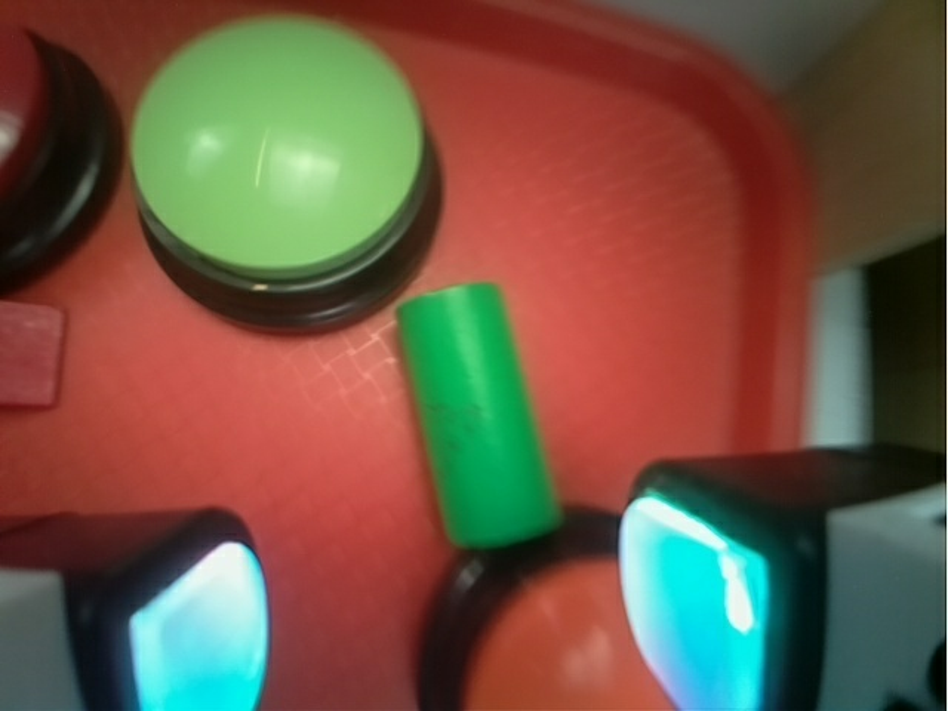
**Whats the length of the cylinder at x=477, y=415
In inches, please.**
Approx. 2.5 inches

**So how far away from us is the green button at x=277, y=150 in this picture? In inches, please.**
Approx. 4.5 inches

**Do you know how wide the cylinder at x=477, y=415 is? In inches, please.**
Approx. 1.1 inches

